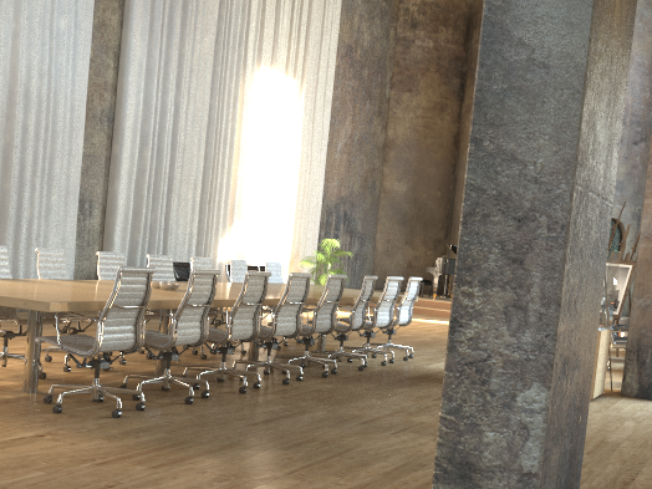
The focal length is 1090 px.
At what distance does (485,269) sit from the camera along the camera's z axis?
14.4 ft

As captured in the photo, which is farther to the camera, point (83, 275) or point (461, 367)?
point (83, 275)

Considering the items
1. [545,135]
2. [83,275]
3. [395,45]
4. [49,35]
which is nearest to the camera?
[545,135]

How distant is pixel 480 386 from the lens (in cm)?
438

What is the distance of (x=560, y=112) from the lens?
431 centimetres

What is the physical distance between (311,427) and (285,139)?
46.8ft

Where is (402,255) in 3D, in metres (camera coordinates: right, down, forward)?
(1.92, 0.29, 27.42)

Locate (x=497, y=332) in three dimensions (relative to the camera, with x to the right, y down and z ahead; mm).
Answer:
(690, 356, 4366)

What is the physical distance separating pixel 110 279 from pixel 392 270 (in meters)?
17.2

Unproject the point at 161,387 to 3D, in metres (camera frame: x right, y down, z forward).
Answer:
(-1.35, 1.18, 8.99)

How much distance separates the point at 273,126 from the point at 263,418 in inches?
535

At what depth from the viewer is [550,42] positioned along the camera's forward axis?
4.34 m

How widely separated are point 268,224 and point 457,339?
55.3 feet

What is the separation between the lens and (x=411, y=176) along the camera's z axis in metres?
27.4

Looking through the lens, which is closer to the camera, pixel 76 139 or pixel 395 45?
pixel 76 139

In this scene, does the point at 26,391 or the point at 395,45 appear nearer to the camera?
the point at 26,391

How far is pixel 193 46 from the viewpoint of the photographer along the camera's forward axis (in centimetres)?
1811

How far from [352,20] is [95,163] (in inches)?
397

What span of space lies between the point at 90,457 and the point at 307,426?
208cm

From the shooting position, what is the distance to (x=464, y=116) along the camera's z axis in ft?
90.9

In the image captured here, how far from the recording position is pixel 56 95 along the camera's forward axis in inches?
588

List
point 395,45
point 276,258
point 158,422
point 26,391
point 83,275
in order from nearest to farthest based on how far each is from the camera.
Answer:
1. point 158,422
2. point 26,391
3. point 83,275
4. point 276,258
5. point 395,45

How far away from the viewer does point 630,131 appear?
25.6 metres
